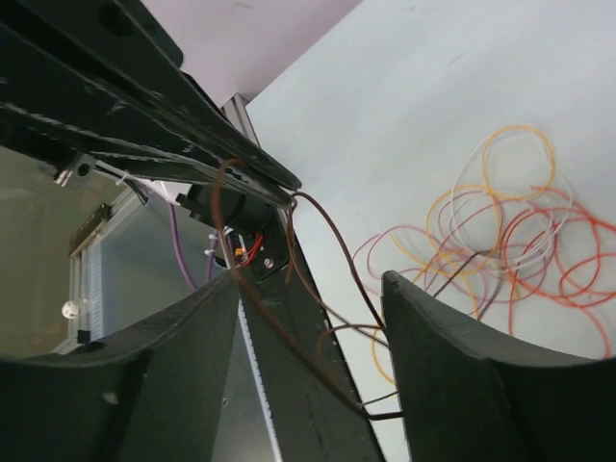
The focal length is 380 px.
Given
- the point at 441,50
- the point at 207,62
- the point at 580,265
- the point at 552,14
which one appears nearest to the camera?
the point at 580,265

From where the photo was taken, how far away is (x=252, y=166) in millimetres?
140

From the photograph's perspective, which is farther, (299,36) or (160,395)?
(299,36)

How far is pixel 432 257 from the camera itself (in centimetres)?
42.6

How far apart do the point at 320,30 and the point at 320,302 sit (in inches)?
20.61

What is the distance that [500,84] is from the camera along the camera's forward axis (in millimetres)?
451

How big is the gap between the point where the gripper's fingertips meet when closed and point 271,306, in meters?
0.389

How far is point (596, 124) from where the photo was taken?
37.9 cm

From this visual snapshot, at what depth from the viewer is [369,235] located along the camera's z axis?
0.482m

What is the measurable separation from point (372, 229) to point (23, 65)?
414 mm

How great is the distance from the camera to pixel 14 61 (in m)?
0.100

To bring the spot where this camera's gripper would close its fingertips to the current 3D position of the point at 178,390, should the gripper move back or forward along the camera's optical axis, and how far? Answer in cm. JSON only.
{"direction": "back", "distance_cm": 6.2}

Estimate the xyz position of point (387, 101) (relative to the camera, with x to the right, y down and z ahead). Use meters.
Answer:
(0.108, -0.190, 0.540)

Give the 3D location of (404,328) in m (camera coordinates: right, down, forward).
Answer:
(0.029, 0.030, 0.117)

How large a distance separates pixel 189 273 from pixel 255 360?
0.219 m

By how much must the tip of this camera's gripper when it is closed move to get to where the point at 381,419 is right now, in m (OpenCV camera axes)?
(0.075, 0.180, 0.248)

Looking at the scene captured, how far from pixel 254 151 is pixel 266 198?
0.020m

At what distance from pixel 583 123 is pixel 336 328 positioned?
349 mm

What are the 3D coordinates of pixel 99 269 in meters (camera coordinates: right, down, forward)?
(-0.474, 0.081, 0.831)

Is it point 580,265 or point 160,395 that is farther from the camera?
point 580,265

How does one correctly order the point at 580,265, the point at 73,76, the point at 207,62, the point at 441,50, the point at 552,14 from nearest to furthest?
1. the point at 73,76
2. the point at 580,265
3. the point at 552,14
4. the point at 441,50
5. the point at 207,62

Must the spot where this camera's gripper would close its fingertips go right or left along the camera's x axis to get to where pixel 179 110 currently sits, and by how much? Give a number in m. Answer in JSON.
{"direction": "left", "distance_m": 0.043}

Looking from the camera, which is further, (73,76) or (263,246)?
(263,246)

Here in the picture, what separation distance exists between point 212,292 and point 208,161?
0.047 meters

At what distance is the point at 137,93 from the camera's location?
0.118 meters

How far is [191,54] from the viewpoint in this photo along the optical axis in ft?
2.196

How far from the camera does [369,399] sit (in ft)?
1.354
